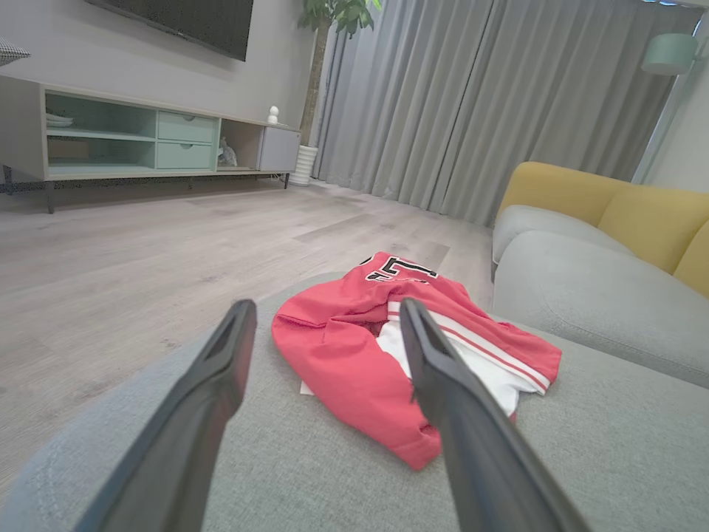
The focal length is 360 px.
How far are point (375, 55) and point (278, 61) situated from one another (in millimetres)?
1159

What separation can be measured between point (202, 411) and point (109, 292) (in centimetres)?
119.4

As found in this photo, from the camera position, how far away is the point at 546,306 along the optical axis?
75.9 centimetres

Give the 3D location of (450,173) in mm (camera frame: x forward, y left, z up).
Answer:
(3722, -951, 922)

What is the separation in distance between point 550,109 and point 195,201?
310.6 cm

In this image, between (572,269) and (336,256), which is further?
(336,256)

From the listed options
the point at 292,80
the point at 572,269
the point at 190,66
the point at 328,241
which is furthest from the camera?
the point at 292,80

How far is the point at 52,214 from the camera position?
1459mm

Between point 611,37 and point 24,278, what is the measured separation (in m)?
4.180

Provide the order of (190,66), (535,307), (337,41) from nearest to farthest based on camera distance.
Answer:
1. (535,307)
2. (190,66)
3. (337,41)

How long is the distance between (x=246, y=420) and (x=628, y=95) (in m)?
4.024

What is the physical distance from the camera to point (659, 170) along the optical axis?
8.977ft

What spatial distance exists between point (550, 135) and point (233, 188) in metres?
2.816

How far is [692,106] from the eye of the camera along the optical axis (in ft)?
8.575

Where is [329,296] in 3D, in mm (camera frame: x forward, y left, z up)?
(366, 26, -31)

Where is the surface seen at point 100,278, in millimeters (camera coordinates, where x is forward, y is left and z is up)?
(1080, 809, -38)

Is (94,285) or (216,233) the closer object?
(94,285)

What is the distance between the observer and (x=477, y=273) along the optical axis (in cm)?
208.2

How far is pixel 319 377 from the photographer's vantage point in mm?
265

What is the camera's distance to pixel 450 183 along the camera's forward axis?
12.277 ft

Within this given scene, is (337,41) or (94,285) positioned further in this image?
(337,41)

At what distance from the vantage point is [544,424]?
29.4cm

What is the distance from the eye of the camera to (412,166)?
3823 millimetres
